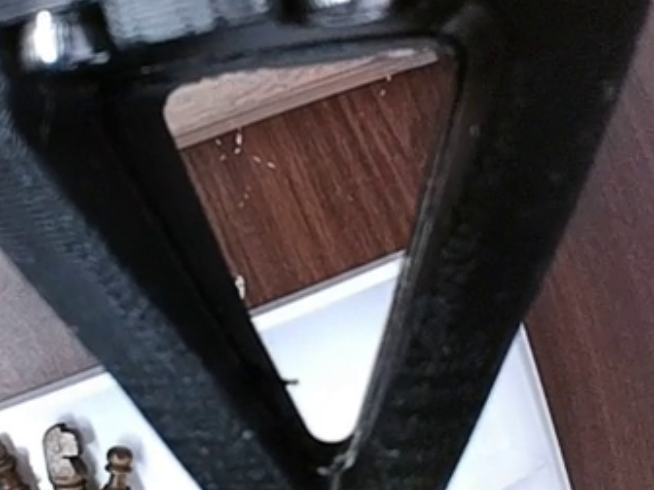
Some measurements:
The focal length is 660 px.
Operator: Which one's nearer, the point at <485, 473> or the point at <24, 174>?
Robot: The point at <24, 174>.
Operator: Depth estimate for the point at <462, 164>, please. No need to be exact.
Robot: Approx. 48 mm.
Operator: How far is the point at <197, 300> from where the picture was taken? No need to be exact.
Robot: Approx. 66 mm.
